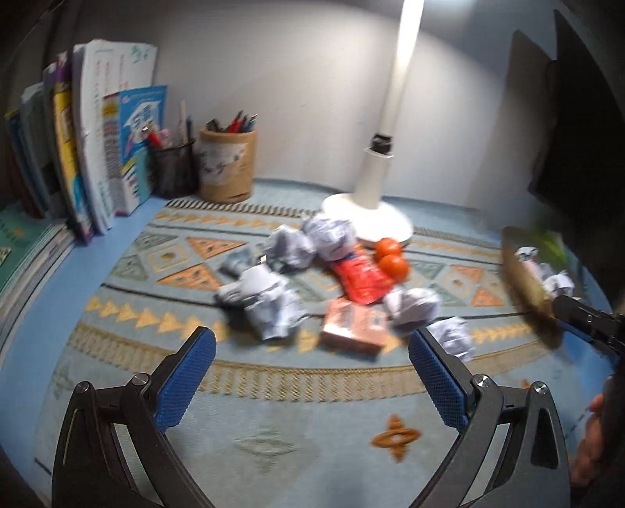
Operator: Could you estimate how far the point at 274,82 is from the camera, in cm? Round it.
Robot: 33 centimetres
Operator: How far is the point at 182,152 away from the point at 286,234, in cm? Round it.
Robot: 26 centimetres
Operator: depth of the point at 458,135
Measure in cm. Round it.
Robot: 38 centimetres
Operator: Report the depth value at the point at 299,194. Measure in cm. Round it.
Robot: 44 centimetres
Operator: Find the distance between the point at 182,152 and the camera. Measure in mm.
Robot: 339 millimetres
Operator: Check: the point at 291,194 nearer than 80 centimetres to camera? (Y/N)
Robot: Y
